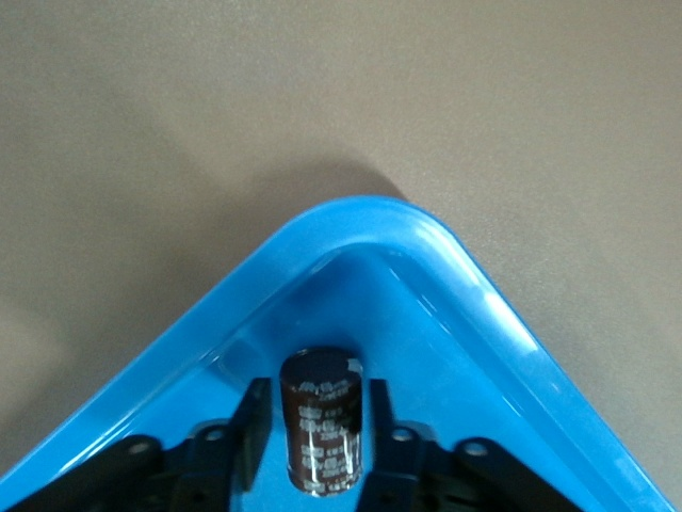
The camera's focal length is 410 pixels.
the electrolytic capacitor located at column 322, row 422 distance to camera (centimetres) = 13.8
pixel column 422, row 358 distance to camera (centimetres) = 16.5
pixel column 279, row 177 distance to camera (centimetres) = 14.3
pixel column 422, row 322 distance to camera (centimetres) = 16.0
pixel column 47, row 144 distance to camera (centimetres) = 13.5
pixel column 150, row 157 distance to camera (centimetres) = 13.8
